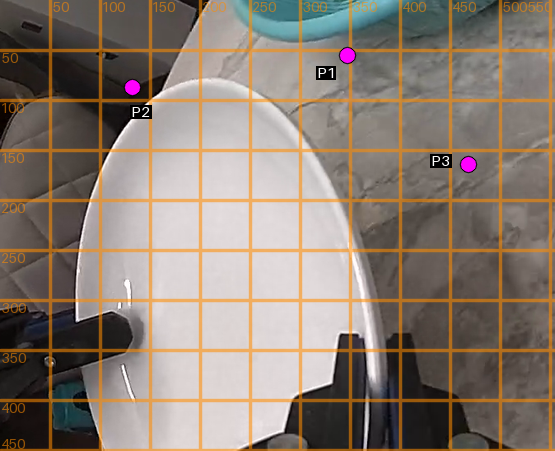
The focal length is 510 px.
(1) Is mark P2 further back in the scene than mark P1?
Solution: Yes.
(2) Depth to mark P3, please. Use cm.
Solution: Looks like 25.8 centimetres.
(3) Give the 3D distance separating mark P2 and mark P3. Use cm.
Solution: That's roughly 222.5 centimetres.
